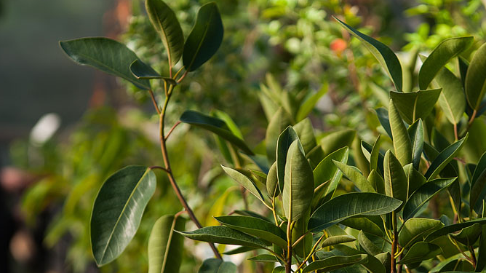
the large green leaf near (x=119, y=210) width (real) = 0.06 meters.
the large green leaf near (x=119, y=210) distance from viewpoint = 1.44 meters.
